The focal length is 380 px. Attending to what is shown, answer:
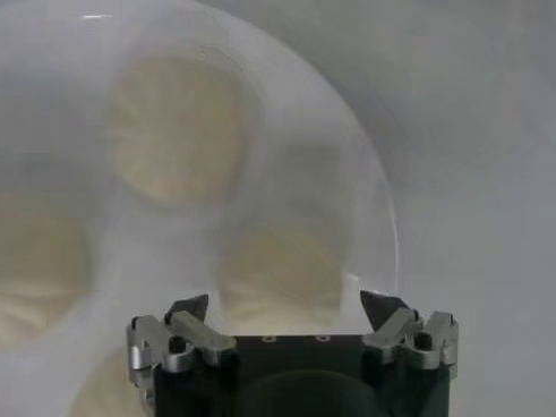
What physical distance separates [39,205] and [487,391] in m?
0.358

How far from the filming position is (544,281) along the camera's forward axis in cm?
31.8

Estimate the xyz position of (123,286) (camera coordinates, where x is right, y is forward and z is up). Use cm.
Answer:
(-9.2, 22.2, -4.6)

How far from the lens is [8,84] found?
7.54 inches

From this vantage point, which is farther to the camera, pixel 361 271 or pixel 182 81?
pixel 361 271

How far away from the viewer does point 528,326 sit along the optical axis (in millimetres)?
317

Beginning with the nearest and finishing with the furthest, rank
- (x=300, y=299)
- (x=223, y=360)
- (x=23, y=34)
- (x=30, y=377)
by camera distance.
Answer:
(x=223, y=360) < (x=23, y=34) < (x=30, y=377) < (x=300, y=299)

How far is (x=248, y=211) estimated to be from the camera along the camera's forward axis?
0.239 metres

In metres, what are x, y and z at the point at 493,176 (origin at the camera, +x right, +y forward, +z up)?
(0.169, 0.296, 0.025)

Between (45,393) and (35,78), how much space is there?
17.7 centimetres

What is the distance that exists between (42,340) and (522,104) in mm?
375

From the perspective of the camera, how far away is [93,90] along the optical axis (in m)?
0.207

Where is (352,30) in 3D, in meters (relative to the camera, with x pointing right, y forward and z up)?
(0.051, 0.256, 0.121)

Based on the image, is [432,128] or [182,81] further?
[432,128]

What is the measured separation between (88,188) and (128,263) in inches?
1.92

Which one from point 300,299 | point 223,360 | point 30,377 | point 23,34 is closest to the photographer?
point 223,360

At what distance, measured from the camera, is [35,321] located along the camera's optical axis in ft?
0.661

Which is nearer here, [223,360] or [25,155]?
[223,360]

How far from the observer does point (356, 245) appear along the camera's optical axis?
25.7 centimetres

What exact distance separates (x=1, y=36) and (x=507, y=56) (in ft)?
1.101

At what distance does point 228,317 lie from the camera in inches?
9.51

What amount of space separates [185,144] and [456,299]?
9.26 inches

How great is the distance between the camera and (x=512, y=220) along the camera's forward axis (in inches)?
11.98
